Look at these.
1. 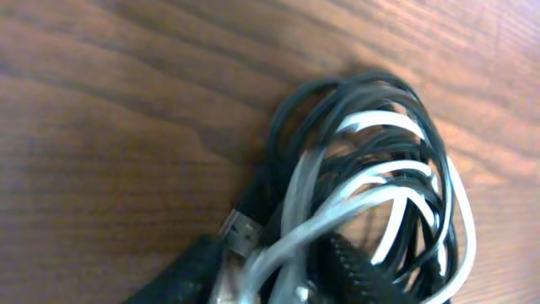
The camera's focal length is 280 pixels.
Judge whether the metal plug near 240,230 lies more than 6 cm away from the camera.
yes
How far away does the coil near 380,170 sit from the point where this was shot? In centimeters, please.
It's about 10.2 cm away.
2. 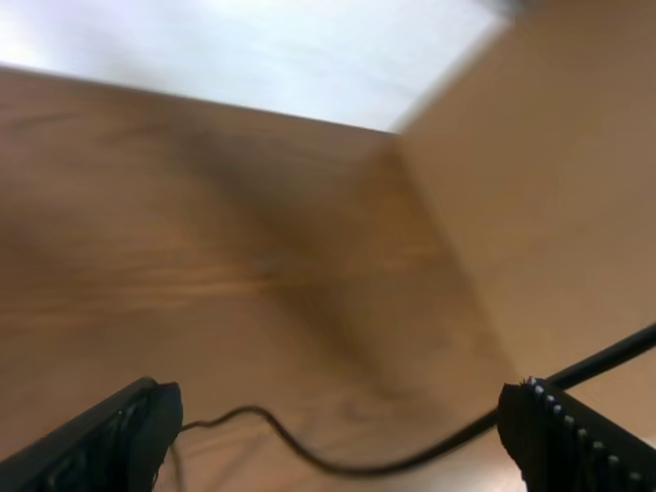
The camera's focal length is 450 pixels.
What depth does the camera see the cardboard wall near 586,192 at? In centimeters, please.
The depth is 78.2 cm.
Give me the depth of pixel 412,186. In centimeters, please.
Pixel 412,186 sits about 104.3 cm away.
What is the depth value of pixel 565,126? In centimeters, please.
Looks like 79.8 cm.
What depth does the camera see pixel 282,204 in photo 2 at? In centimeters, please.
I'd estimate 74.5 cm.
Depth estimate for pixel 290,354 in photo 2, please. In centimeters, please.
Close to 60.4 cm.
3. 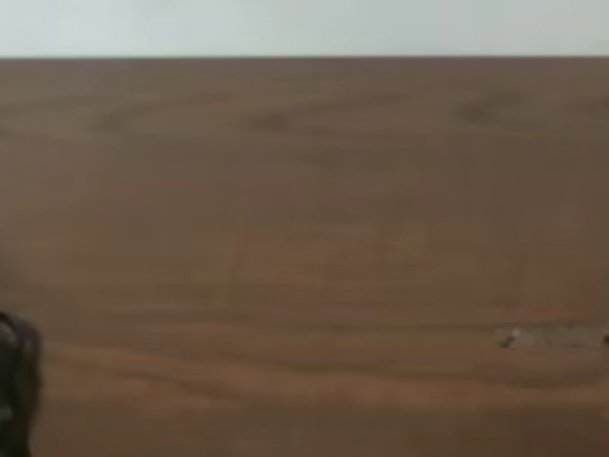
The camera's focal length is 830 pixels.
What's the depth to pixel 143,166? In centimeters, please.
Approximately 49.5 cm.
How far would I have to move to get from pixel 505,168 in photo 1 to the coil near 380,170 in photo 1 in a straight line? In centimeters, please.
Roughly 14.4 cm.
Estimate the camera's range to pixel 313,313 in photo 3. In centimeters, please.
Maybe 36.4 cm.
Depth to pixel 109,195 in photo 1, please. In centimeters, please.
8.3 cm.
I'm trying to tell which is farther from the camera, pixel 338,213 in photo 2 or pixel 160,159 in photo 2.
Pixel 338,213 in photo 2 is further away.
